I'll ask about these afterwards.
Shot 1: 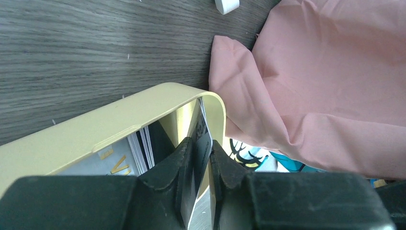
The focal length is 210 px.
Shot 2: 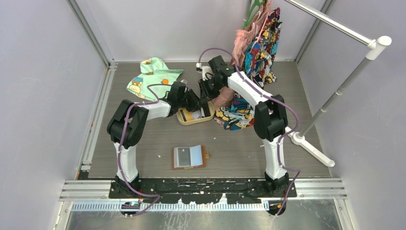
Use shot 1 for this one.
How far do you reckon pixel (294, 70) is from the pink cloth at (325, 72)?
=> About 1.2in.
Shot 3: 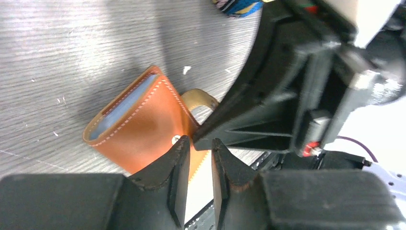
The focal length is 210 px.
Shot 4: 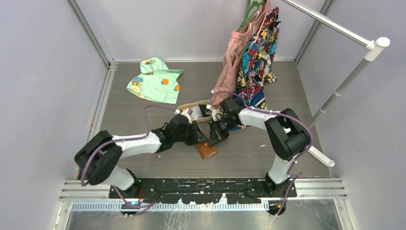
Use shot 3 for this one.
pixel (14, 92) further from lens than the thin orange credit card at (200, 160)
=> No.
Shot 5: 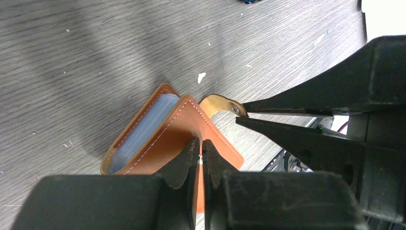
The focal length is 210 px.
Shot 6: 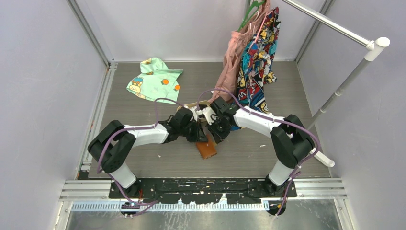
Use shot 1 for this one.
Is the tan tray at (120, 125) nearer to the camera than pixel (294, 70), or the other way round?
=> The tan tray at (120, 125).
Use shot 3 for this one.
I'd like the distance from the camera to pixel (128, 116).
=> About 5.3in.
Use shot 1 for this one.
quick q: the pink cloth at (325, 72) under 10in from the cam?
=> Yes.
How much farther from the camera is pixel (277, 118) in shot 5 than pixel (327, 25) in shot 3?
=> 7.6in.
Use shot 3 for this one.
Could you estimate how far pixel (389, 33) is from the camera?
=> About 4.5in.
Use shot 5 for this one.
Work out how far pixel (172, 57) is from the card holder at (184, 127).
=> About 2.0in.
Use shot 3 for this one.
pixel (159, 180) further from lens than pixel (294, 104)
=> No.
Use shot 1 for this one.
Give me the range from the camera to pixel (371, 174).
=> About 5.1in.
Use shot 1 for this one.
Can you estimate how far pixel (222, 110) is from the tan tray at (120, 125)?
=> About 3.3in.
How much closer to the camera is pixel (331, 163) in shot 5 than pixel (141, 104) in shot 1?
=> 1.3in.
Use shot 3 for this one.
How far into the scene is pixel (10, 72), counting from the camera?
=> About 4.3in.
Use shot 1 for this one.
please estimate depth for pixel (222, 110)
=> About 6.5in.
